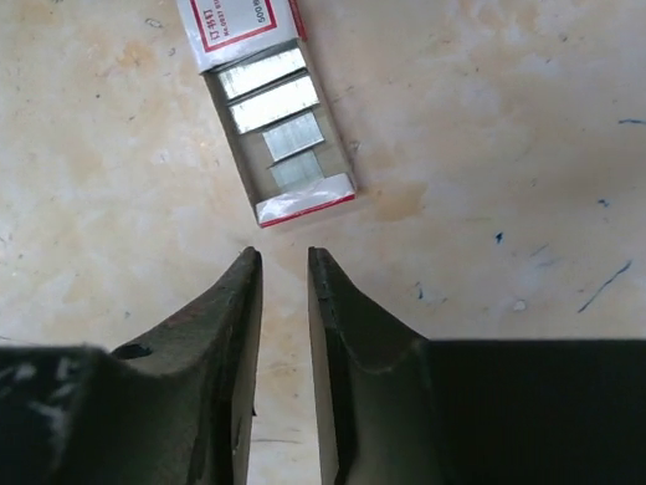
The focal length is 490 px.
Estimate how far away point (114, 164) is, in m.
0.194
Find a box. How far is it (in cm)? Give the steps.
Location: (237, 5)
Edges: (196, 60), (302, 26)
Span in the image = sqrt((302 - 196)^2 + (60 - 26)^2) = 111 px
Physical span ≈ 3.9 cm
Distance = focal length * physical span / span in the image = 490 * 3.9 / 111 = 17.2 cm
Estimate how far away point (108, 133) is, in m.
0.193
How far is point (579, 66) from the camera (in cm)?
15.8
